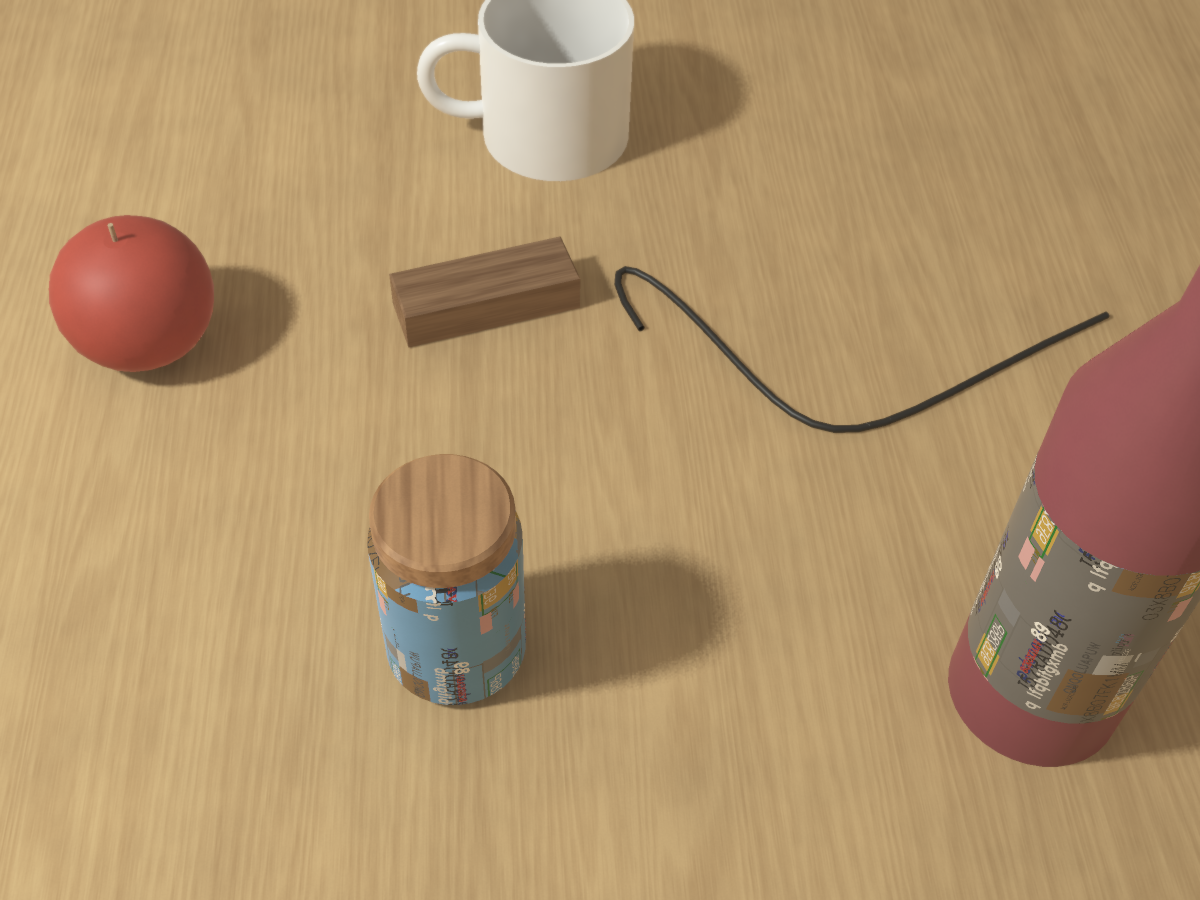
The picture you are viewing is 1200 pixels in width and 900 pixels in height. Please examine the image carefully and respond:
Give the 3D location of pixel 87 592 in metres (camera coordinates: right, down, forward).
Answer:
(-0.237, 0.066, 0.667)

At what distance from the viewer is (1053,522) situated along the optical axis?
519 mm

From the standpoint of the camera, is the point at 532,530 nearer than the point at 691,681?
No

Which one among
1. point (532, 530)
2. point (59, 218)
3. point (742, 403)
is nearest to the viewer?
point (532, 530)

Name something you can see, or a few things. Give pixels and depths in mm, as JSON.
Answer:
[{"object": "block", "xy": [485, 291], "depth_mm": 759}]

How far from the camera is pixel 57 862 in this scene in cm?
58.7

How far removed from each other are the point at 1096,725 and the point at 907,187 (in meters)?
0.37

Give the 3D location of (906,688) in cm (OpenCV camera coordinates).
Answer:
(13.7, 10.7, 64.6)

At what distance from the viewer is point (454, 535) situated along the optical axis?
22.03 inches

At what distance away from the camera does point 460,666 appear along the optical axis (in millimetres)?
604

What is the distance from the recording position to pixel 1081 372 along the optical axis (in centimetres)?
50.7

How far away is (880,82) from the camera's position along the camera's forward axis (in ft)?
3.00

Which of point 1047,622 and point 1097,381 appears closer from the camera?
point 1097,381

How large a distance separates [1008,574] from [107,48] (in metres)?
0.67

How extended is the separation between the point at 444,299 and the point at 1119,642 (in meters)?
0.38

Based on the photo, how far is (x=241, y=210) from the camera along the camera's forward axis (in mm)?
829

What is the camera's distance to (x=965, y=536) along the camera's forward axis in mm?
698

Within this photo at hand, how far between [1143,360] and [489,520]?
0.25 metres
